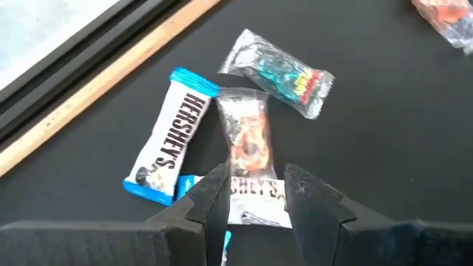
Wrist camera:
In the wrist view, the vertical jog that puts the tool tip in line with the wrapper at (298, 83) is 3.2cm up.
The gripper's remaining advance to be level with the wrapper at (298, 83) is 7.4cm.
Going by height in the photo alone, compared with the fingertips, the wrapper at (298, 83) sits higher.
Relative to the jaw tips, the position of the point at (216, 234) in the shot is lower.
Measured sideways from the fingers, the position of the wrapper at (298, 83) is 3.2cm right.
